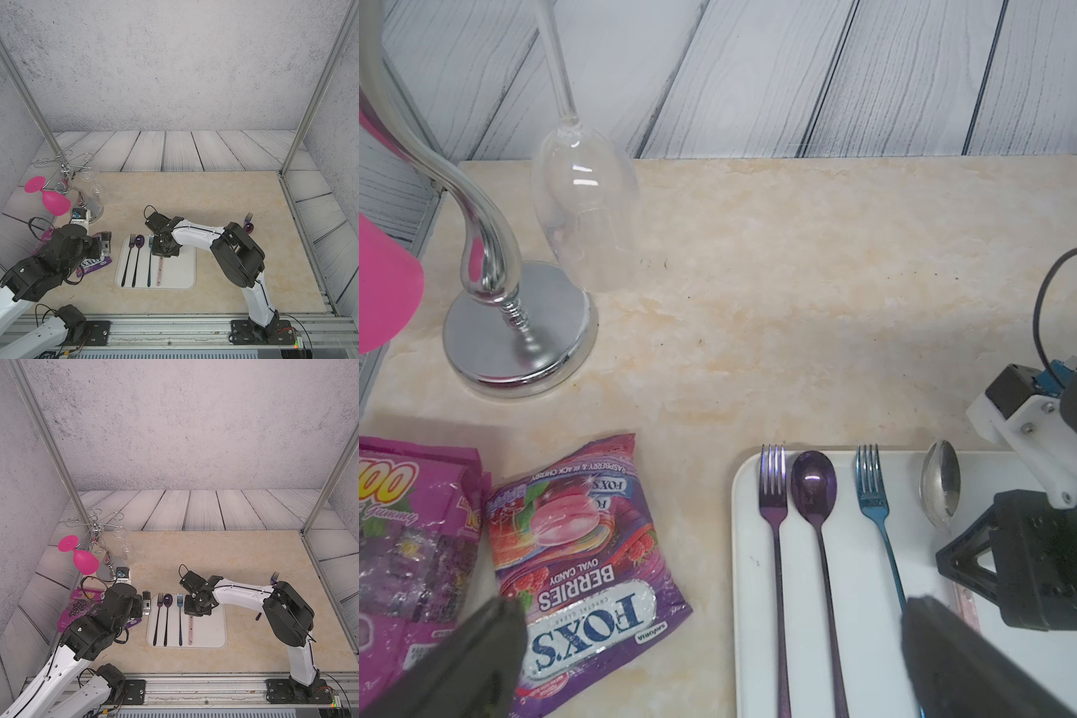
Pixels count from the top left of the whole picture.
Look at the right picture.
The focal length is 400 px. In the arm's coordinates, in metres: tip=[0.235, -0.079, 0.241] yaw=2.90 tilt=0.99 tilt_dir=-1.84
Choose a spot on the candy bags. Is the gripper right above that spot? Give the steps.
Candy bags: pixel (589, 560)
Where the gripper would land: (687, 619)
Offset right in the picture ≈ -0.070 m
Offset up in the picture ≈ 0.034 m
Picture right, in the arm's axes = (cos(yaw), sin(yaw)) = (cos(2.90), sin(2.90)) = (-0.971, 0.239)
Picture up, in the arm's axes = (-sin(yaw), cos(yaw)) = (-0.239, -0.971)
Move = offset right × picture right + offset up × picture up = -0.070 × (-0.971, 0.239) + 0.034 × (-0.239, -0.971) = (0.060, -0.050) m
Goal = tip + move = (0.235, -0.079) + (0.060, -0.050) = (0.295, -0.129) m
Distance to move = √(0.060² + (-0.050)²) = 0.078 m
Lined up (within 0.02 m)? 0.078 ≥ 0.02, so no
